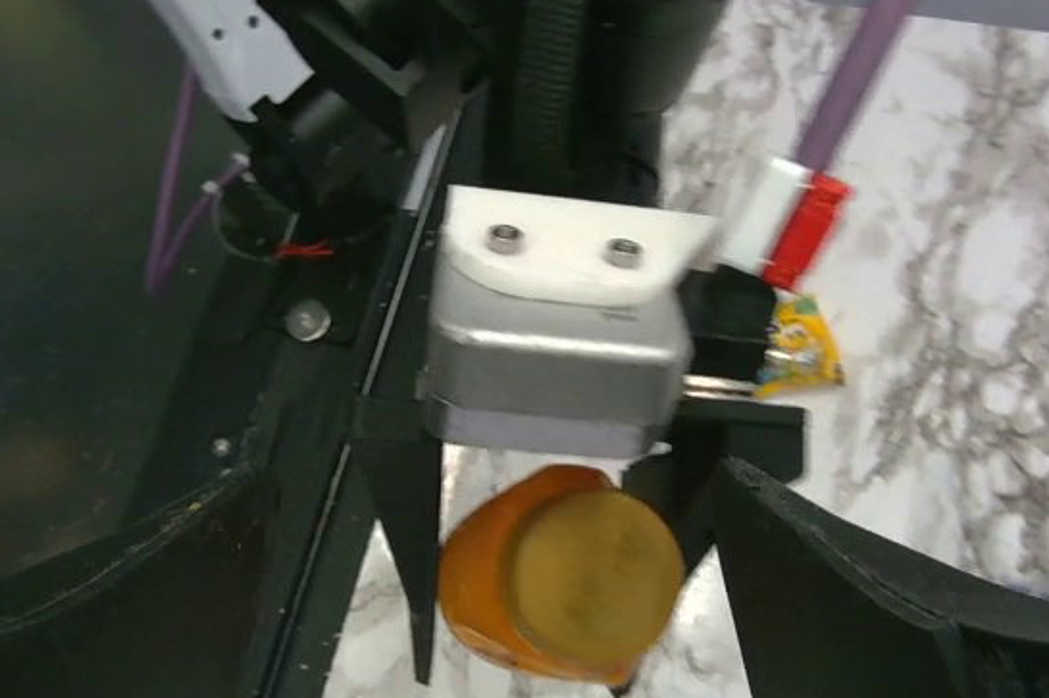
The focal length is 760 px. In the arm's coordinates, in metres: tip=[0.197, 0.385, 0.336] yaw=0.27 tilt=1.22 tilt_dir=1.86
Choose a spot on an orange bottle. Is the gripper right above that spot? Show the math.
Orange bottle: pixel (562, 573)
Where the gripper would land: (492, 480)
Gap right in the image ~ 0.013 m
Gap up in the image ~ -0.016 m
Image right, in the arm's axes = (cos(yaw), sin(yaw)) = (cos(0.27), sin(0.27)) = (0.964, 0.267)
Image up, in the arm's axes = (-sin(yaw), cos(yaw)) = (-0.267, 0.964)
Move = gap right * image right + gap up * image up = 0.013 * (0.964, 0.267) + (-0.016) * (-0.267, 0.964) = (0.017, -0.012) m
New position = tip + move = (0.197, 0.385) + (0.017, -0.012) = (0.214, 0.373) m
Length of the move = sqrt(0.017**2 + (-0.012)**2) = 0.021 m
Lined up (within 0.02 m)? 0.021 >= 0.02, so no
